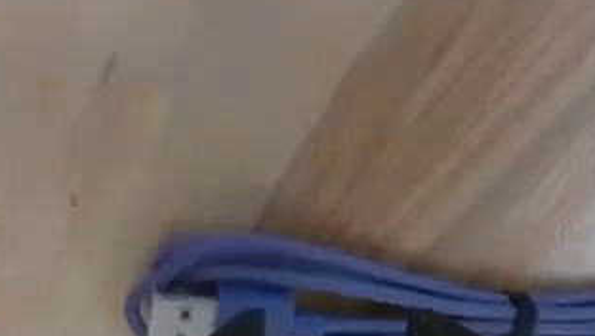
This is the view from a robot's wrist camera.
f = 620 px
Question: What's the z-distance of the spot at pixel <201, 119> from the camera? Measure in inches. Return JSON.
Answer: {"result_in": 7.0}

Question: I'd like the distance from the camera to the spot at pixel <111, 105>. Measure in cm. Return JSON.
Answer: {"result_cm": 17.4}

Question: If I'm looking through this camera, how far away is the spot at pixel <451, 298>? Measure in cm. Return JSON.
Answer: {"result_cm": 20.2}

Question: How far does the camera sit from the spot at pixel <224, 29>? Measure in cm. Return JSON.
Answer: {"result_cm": 16.8}

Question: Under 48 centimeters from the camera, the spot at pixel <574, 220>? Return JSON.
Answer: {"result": true}

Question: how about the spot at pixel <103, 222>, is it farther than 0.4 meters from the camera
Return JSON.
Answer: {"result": false}

